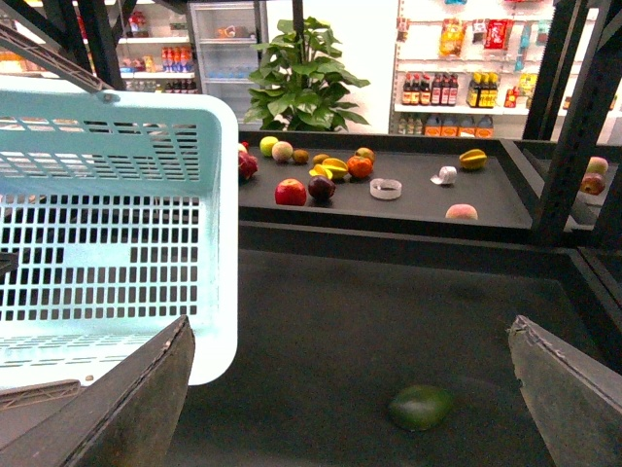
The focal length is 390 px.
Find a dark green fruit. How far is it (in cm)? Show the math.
Position in the image: (420, 408)
Endpoints: (389, 408), (451, 408)
Apparent size = 451 - 389 = 62 px
Real size: about 8.5 cm
Depth = focal length * real size / apparent size = 390 * 8.5 / 62 = 53.5 cm
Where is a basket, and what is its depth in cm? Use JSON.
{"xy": [120, 180], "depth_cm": 48.9}
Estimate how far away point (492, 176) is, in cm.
126.5
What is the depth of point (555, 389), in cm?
8.2
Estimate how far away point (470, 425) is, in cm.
52.8
